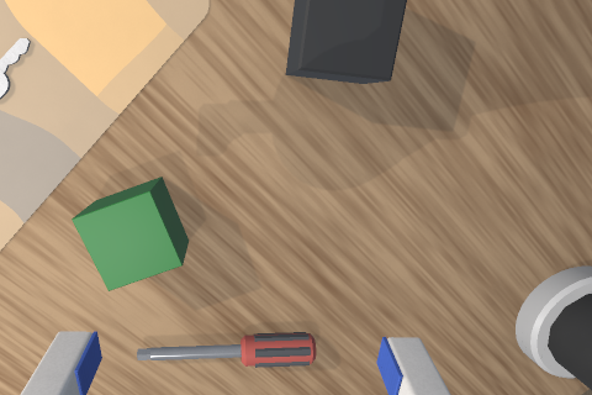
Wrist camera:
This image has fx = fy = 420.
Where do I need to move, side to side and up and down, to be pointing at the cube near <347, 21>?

5.3 cm to the right; 10.4 cm up

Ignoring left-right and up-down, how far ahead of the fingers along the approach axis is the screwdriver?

11.8 cm

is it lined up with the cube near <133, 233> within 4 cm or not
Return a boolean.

False

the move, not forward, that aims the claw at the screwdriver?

0.5 cm to the right; 10.9 cm down

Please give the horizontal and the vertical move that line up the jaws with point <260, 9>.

1.1 cm to the right; 11.0 cm up

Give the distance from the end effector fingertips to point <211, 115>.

17.3 cm

